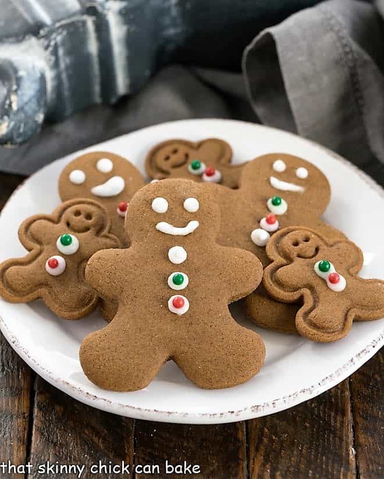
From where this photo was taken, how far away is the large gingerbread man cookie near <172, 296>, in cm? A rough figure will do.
approx. 50 cm
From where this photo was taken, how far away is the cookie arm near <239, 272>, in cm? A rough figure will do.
approx. 50 cm
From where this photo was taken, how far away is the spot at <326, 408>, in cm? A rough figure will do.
approx. 52 cm
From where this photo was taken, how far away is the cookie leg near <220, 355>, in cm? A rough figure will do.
approx. 48 cm
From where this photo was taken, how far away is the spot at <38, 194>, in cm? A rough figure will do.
approx. 59 cm
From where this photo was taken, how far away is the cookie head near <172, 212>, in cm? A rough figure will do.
approx. 52 cm
